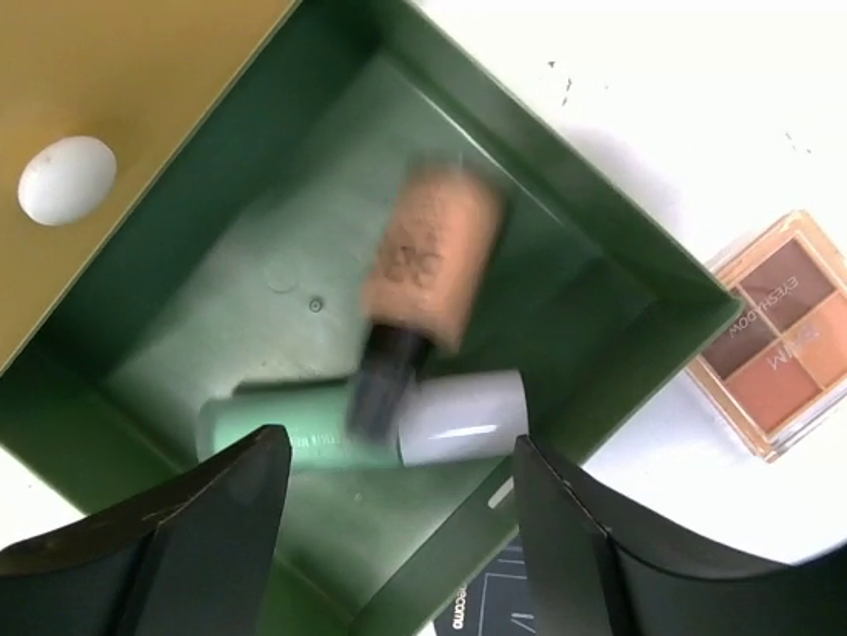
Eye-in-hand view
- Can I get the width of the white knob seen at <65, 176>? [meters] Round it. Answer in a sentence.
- The real-world width of the white knob seen at <65, 176> is close to 0.02 meters.
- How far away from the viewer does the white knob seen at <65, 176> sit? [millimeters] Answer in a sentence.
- From the lens, the white knob seen at <65, 176> is about 121 millimeters away.
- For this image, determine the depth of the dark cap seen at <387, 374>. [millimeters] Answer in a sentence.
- The distance between the lens and the dark cap seen at <387, 374> is 195 millimeters.
